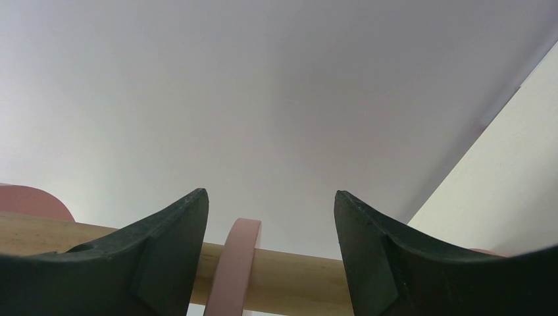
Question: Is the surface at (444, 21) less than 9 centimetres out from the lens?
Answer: no

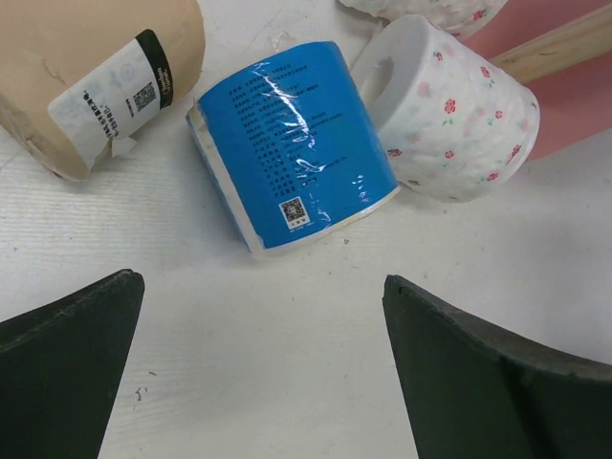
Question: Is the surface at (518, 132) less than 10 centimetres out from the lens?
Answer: no

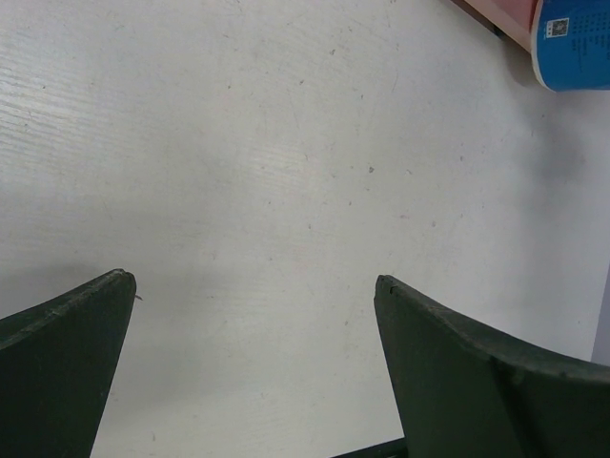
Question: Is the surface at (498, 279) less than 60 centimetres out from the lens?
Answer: yes

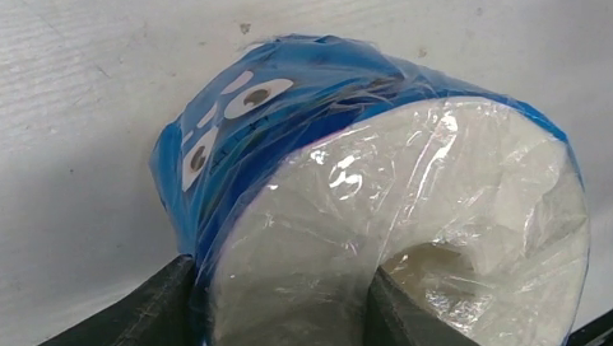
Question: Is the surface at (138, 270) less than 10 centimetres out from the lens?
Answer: no

